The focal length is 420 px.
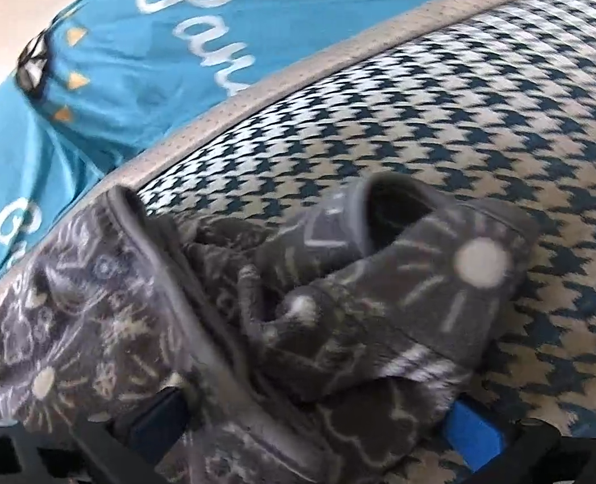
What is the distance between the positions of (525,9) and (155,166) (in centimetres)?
33.4

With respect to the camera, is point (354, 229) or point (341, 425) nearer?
point (341, 425)

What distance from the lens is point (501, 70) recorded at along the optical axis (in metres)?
0.237

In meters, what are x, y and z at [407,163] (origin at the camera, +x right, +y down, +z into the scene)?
(0.059, -0.043, 0.223)

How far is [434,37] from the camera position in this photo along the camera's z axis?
0.958 feet

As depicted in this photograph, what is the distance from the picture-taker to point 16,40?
0.359 metres

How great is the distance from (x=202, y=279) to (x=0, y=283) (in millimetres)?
361

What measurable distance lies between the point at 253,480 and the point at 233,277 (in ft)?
0.267

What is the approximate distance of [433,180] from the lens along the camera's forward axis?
210 mm

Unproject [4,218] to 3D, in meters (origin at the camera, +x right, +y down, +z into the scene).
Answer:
(-0.315, -0.035, 0.380)

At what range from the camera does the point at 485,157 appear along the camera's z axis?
0.666 feet

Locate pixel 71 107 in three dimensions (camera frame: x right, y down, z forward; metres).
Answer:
(-0.202, -0.127, 0.332)

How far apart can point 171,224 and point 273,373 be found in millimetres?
100

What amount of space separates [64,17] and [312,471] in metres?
0.404

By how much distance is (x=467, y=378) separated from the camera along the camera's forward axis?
129 millimetres

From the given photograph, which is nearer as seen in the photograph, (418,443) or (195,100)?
(418,443)

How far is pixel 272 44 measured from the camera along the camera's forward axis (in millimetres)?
328

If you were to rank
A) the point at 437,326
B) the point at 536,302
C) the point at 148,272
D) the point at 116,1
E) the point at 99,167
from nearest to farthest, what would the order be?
the point at 437,326
the point at 536,302
the point at 148,272
the point at 116,1
the point at 99,167

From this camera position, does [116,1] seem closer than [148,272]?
No

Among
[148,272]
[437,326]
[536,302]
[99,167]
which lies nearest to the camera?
[437,326]

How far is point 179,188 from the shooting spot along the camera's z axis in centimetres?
31.3

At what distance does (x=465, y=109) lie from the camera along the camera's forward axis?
22.9 cm

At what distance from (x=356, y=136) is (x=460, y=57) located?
0.328 ft
